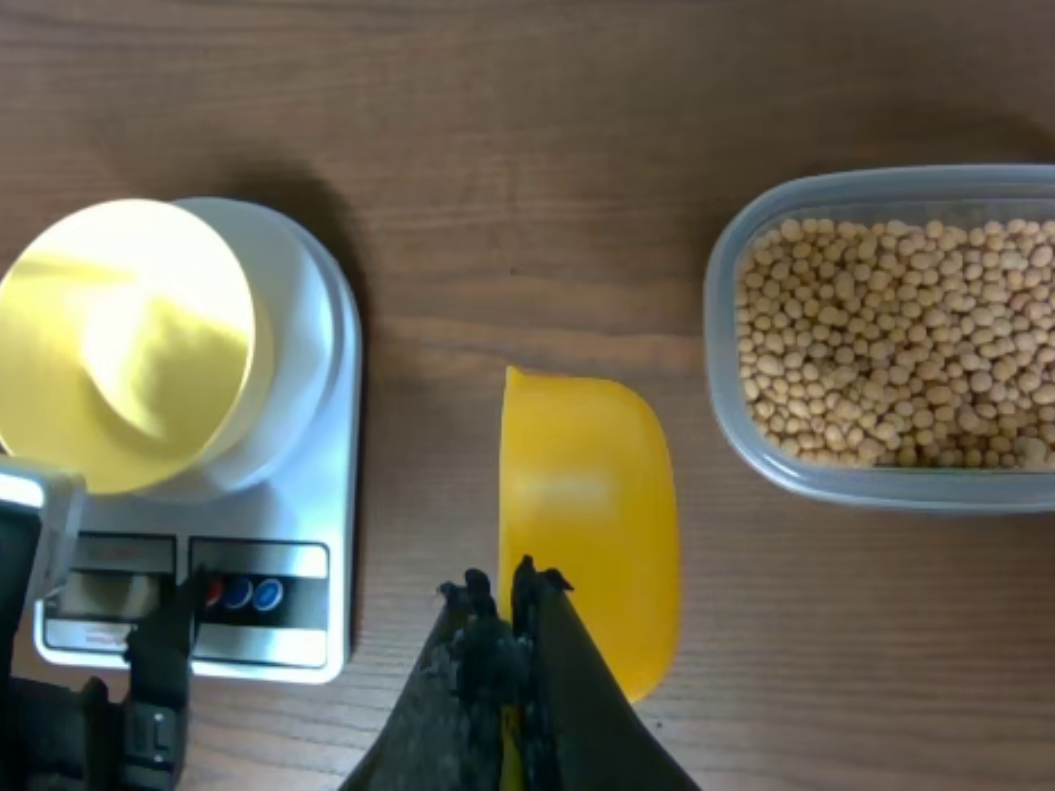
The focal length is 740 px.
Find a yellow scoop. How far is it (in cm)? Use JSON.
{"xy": [586, 493], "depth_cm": 11.6}
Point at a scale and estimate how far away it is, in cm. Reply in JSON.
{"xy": [249, 518], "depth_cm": 32.9}
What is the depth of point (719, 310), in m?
0.266
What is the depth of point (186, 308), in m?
0.331
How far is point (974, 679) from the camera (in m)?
0.294
